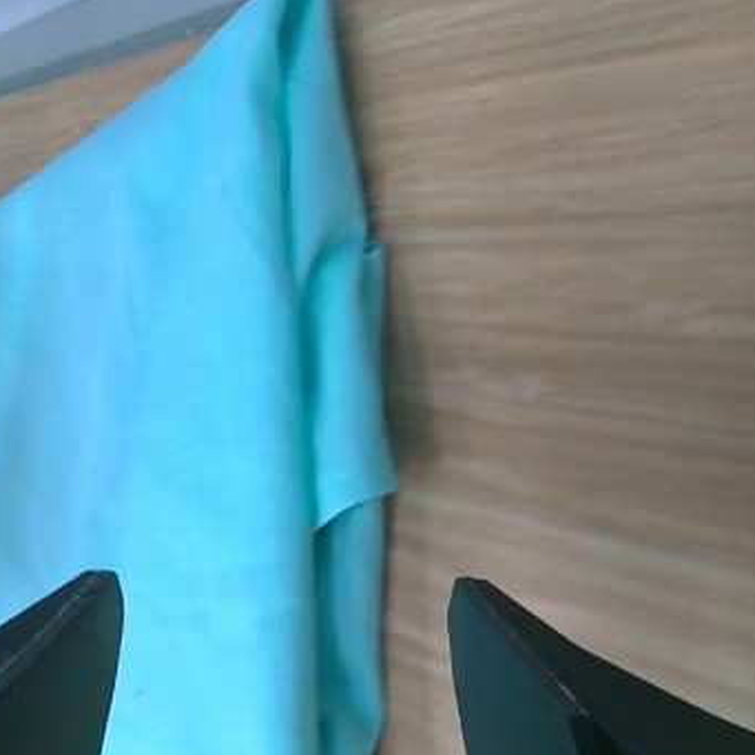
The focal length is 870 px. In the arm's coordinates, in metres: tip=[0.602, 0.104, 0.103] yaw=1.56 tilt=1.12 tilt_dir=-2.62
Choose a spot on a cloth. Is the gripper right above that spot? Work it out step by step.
Cloth: pixel (171, 415)
Where the gripper would land: (530, 572)
Gap right in the picture ~ -0.094 m
Gap up in the picture ~ 0.041 m
Picture right, in the arm's axes = (cos(yaw), sin(yaw)) = (cos(1.56), sin(1.56)) = (0.011, 1.000)
Picture up, in the arm's axes = (-sin(yaw), cos(yaw)) = (-1.000, 0.011)
Move = gap right * picture right + gap up * picture up = -0.094 * (0.011, 1.000) + 0.041 * (-1.000, 0.011) = (-0.042, -0.094) m
New position = tip + move = (0.602, 0.104) + (-0.042, -0.094) = (0.560, 0.010) m
Length of the move = sqrt((-0.042)**2 + (-0.094)**2) = 0.103 m
Lined up (within 0.02 m)? 0.103 >= 0.02, so no
